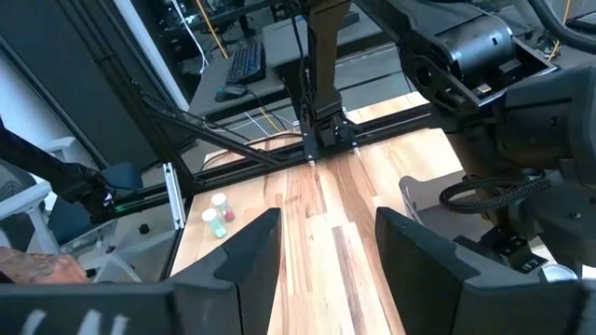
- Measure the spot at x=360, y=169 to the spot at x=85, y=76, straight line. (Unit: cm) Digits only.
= 273.6
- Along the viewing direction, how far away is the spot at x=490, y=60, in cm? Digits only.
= 23.7
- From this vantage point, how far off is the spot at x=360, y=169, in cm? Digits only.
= 65.6
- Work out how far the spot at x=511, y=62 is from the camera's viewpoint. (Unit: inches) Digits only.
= 9.4
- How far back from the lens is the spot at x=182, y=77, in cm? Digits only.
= 349.8
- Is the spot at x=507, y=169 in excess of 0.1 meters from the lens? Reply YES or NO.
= YES
